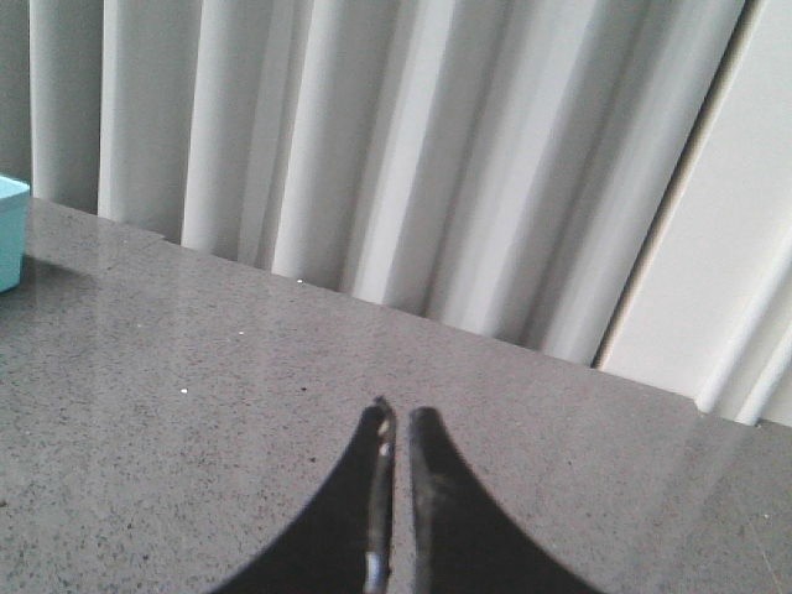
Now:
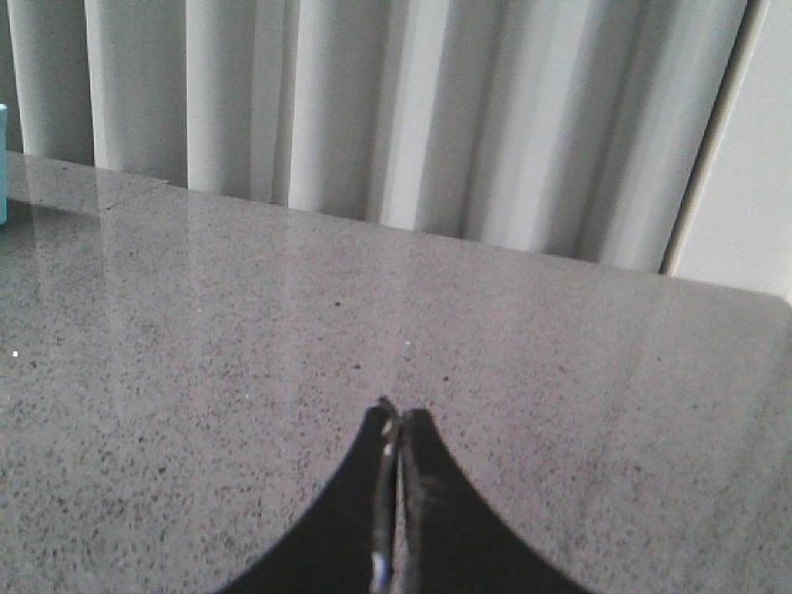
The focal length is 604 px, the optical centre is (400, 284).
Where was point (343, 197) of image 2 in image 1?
[321, 267]
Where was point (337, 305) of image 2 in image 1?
[303, 390]
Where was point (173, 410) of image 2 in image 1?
[157, 497]
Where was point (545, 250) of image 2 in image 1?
[495, 336]
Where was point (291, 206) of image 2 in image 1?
[274, 271]
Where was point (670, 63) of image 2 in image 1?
[614, 193]
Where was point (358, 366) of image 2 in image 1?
[313, 459]
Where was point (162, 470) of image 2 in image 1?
[146, 558]
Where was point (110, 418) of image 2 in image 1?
[105, 504]
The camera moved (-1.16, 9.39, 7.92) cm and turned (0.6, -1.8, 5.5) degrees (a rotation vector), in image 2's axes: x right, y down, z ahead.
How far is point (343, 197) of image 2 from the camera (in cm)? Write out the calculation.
Same point in image 1: (321, 267)
Lens distortion: small
Corrected for the turn = (321, 267) rotated by (-0.6, 1.8, -5.5) degrees = (339, 280)
Parallax in y = 280 − 197 = 83 px
Pixels from centre = 280 − 284 = -4 px
Depth = (focal length × move down − pixels from centre × move ahead) ÷ parallax = (604 × 9.39 − (-4) × 7.92) ÷ 83 = (5671.56 − (-31.68)) ÷ 83 = 5703.24 ÷ 83 = 68.7 cm
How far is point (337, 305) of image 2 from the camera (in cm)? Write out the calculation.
Same point in image 1: (303, 390)
Lens distortion: small
Corrected for the turn = (303, 390) rotated by (-0.6, 1.8, -5.5) degrees = (333, 404)
Parallax in y = 404 − 305 = 99 px
Pixels from centre = 404 − 284 = 120 px
Depth = (focal length × move down − pixels from centre × move ahead) ÷ parallax = (604 × 9.39 − 120 × 7.92) ÷ 99 = (5671.56 − 950.4) ÷ 99 = 4721.16 ÷ 99 = 47.7 cm
